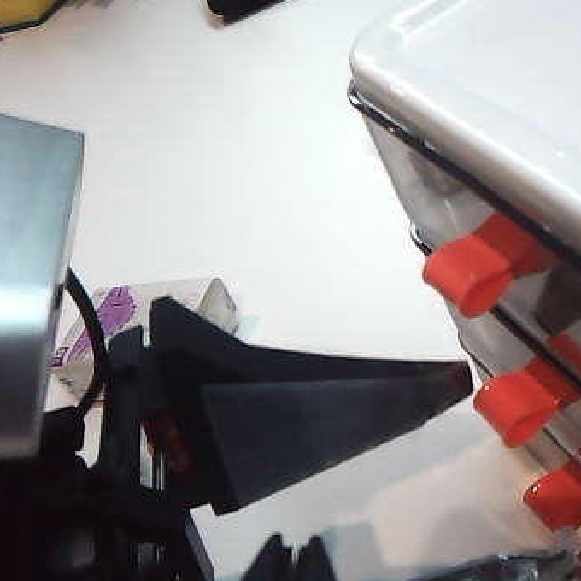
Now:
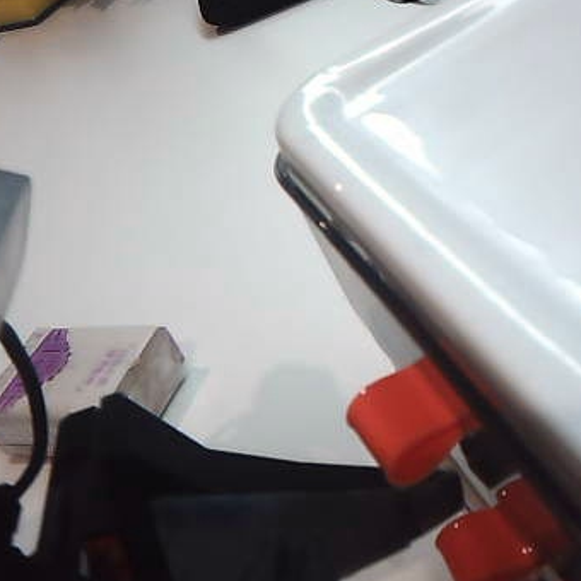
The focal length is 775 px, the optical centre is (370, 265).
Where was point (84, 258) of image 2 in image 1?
[124, 231]
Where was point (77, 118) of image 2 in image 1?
[96, 108]
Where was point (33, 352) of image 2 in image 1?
[99, 305]
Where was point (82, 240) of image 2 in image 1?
[120, 215]
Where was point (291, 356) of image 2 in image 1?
[334, 299]
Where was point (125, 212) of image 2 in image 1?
[158, 188]
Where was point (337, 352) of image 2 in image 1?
[377, 293]
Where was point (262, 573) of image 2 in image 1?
on the gripper
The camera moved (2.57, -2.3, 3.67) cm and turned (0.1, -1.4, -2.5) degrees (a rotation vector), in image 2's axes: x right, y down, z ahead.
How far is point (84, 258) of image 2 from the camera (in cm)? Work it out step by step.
In image 1: (124, 231)
Lens distortion: small
Without the rotation = (124, 231) rotated by (-0.1, 1.4, 2.5) degrees = (146, 222)
Disparity in x = 146 - 84 = 62 px
Pixels from centre = 146 - 370 = -224 px
Depth = (focal length * move right - pixels from centre * move ahead) / disparity = (775 * 2.57 - (-224) * 3.67) / 62 = (1991.75 - (-822.08)) / 62 = 2813.83 / 62 = 45.4 cm
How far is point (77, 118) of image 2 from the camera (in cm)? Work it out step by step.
In image 1: (96, 108)
Lens distortion: small
Without the rotation = (96, 108) rotated by (-0.1, 1.4, 2.5) degrees = (124, 99)
Disparity in x = 124 - 77 = 47 px
Pixels from centre = 124 - 370 = -246 px
Depth = (focal length * move right - pixels from centre * move ahead) / disparity = (775 * 2.57 - (-246) * 3.67) / 47 = (1991.75 - (-902.82)) / 47 = 2894.57 / 47 = 61.6 cm
